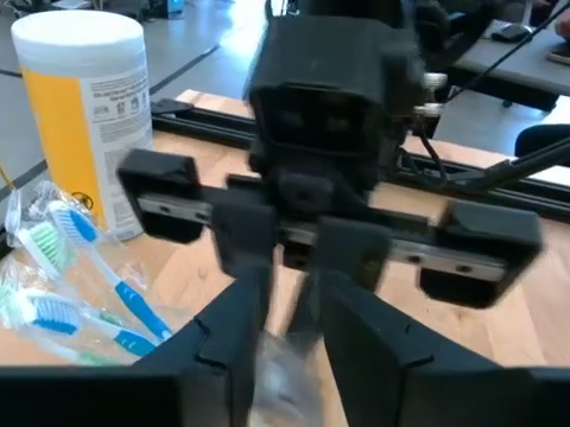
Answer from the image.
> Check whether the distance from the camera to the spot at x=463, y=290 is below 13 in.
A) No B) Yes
B
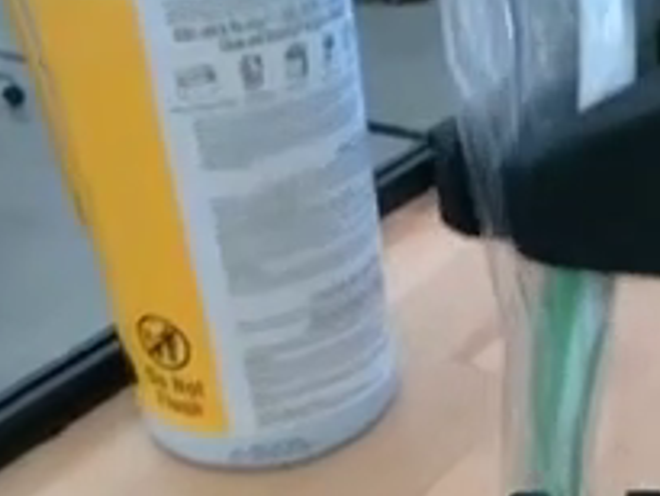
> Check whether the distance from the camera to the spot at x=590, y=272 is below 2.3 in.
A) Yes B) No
B
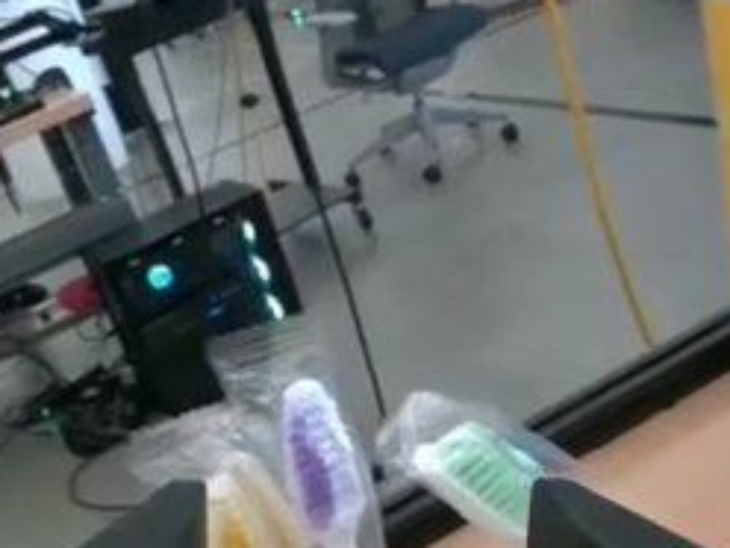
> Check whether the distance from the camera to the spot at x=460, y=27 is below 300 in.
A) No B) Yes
B
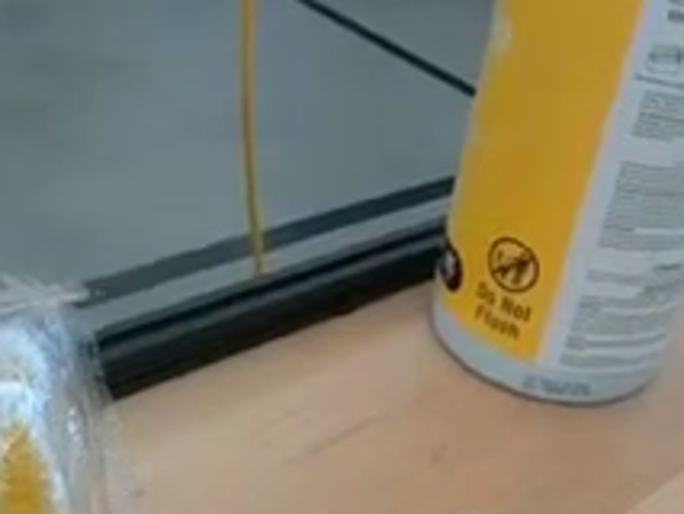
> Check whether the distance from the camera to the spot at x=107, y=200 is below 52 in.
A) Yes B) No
B
